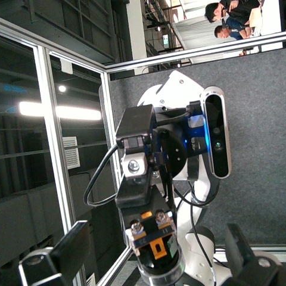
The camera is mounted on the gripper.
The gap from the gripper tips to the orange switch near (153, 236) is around 1.6 centimetres.
